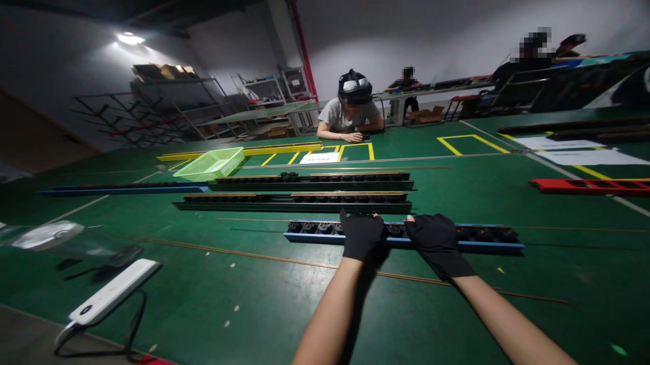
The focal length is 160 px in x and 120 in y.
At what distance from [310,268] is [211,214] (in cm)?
48.9

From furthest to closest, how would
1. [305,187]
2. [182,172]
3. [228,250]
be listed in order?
[182,172] → [305,187] → [228,250]

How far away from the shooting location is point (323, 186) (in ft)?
2.009

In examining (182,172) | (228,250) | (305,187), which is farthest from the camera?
(182,172)

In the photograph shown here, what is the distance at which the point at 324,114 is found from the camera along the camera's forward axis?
42.40 inches

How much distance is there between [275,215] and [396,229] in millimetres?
390

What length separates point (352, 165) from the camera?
0.738 m

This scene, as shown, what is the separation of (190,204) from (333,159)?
68.8cm

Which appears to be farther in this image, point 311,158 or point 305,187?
point 311,158

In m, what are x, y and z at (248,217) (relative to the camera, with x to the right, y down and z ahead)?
(-0.291, 0.172, 0.573)

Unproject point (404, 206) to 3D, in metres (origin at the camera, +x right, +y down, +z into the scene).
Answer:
(0.213, 0.094, 0.447)

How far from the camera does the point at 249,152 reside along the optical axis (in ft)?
3.582

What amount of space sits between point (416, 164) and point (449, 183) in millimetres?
167

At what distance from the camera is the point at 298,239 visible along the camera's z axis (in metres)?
0.415

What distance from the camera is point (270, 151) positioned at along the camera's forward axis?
1074 mm

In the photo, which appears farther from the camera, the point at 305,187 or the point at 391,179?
the point at 305,187

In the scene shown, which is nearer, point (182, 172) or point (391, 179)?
point (391, 179)

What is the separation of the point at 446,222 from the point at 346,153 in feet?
2.204

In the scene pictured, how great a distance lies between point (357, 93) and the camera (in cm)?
88.0

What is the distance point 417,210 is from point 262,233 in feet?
1.586

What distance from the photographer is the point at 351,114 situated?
3.702 ft

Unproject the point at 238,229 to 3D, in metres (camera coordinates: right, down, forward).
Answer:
(-0.301, 0.213, 0.528)

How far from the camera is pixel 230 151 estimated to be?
116.2cm
